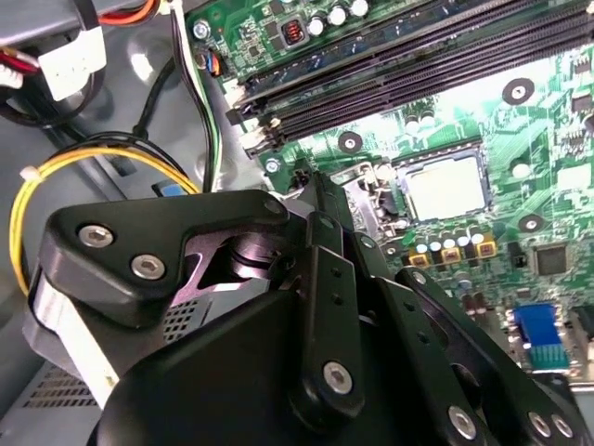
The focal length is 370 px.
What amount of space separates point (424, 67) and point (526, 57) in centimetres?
3.8

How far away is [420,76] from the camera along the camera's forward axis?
0.154 meters

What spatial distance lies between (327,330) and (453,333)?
0.052 m

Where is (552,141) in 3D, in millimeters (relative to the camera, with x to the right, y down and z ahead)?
(117, -36, 165)

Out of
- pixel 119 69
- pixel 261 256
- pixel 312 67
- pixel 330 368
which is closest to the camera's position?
pixel 330 368

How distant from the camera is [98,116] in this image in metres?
0.214

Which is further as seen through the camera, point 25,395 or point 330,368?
point 25,395

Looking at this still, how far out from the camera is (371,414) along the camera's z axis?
0.069 metres

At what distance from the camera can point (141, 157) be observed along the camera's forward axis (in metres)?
0.162

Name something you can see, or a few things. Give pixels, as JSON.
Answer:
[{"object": "yellow cable", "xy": [94, 150]}]

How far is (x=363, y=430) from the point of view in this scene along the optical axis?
2.55 inches

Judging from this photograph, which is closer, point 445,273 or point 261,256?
point 261,256

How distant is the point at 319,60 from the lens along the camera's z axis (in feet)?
0.464

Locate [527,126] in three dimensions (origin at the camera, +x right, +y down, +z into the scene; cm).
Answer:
(10.4, -4.2, 16.3)

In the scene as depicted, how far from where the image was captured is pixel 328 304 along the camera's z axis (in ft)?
0.268

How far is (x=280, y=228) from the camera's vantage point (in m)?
0.114

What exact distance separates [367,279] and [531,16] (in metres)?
0.118

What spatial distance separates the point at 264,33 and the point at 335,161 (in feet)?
0.228
